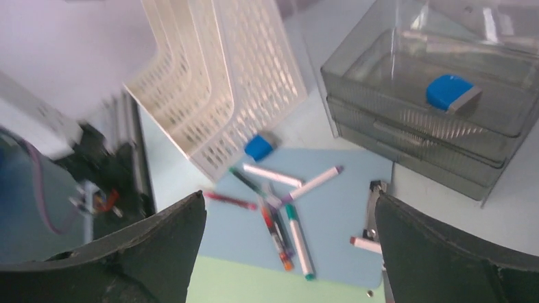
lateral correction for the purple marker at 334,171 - Right.
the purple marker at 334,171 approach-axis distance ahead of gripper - 0.21 m.
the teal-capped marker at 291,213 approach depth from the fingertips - 0.15 m.
